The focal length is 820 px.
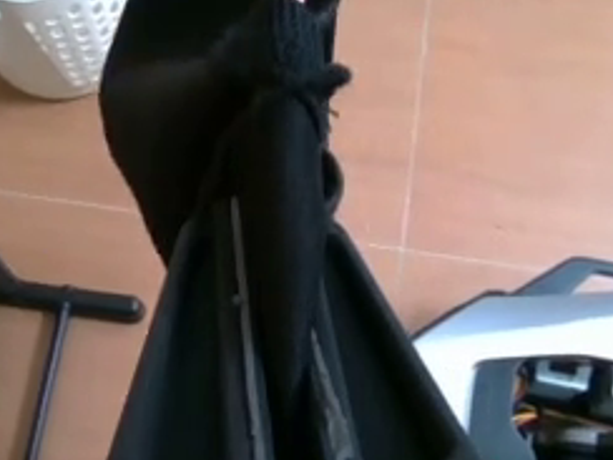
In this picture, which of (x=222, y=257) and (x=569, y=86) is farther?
(x=569, y=86)

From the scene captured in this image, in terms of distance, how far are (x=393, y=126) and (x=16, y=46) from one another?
2.070ft

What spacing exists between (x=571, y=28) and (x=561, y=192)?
317 mm

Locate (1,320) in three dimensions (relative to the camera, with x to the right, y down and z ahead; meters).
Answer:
(-0.489, 0.144, 1.265)

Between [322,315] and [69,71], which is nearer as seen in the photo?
[322,315]

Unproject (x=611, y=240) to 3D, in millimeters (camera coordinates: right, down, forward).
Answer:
(472, 17, 1354)

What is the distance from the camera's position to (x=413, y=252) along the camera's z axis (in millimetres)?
1340

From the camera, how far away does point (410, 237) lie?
135.0 centimetres

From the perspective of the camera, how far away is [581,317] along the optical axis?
105.0 cm

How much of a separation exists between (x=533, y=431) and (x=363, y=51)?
0.729 meters

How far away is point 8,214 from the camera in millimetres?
1340

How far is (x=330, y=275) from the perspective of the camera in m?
0.110

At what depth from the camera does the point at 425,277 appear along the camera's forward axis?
4.341 ft

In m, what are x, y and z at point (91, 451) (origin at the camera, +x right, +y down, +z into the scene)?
(-0.321, 0.330, 1.187)

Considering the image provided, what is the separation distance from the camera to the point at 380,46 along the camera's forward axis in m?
1.488

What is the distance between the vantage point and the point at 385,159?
4.608 feet

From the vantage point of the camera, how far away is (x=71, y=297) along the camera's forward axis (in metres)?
1.253

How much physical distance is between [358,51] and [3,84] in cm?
63.5

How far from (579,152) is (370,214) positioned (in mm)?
358

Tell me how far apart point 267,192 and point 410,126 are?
4.409 ft
